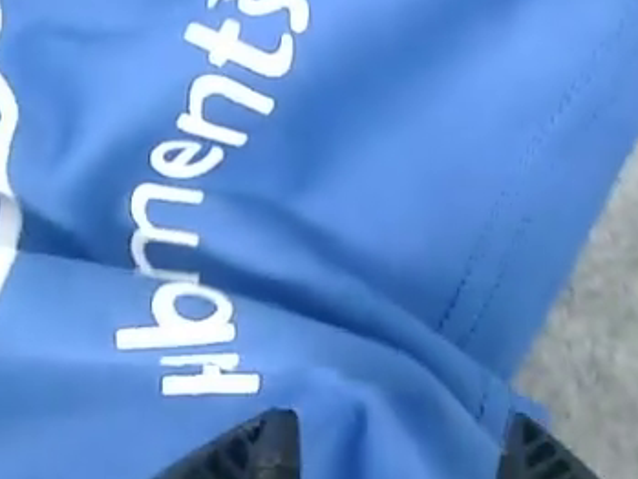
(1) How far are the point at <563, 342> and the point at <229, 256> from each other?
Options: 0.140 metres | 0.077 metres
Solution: 0.077 metres
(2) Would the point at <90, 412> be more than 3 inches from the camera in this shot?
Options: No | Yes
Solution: Yes
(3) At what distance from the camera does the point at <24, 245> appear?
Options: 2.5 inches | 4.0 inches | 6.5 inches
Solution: 6.5 inches
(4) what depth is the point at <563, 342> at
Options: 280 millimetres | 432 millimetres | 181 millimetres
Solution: 181 millimetres
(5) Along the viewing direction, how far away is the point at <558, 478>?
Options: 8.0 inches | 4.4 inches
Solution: 4.4 inches
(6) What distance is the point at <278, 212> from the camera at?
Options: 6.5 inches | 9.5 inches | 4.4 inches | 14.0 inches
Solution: 6.5 inches
